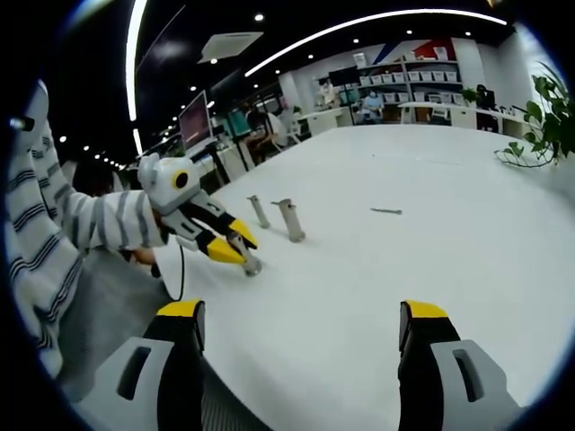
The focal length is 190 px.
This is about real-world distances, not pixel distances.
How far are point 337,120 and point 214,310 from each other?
4007 millimetres

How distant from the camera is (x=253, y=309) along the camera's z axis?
0.204 metres

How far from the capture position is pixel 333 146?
28.02 inches

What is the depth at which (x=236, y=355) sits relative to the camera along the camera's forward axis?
0.511 feet

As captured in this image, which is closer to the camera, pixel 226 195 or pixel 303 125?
pixel 226 195

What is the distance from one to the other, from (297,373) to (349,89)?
4.728 m

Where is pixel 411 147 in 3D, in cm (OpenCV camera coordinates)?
(36.7, -22.9, 49.6)

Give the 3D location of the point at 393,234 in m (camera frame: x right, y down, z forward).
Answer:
(0.132, 0.020, 0.237)

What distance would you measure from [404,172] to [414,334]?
391mm

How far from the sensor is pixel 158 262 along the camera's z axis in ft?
1.190

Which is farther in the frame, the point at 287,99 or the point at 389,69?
the point at 287,99

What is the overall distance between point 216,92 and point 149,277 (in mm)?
2102

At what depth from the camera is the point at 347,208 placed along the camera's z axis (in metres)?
0.323

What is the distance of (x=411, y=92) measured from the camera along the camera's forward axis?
3.277m

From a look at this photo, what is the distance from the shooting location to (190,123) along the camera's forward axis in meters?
0.755

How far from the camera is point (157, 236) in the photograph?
0.814 feet

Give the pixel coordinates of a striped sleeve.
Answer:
[82, 233]

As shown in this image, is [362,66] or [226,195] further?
[362,66]
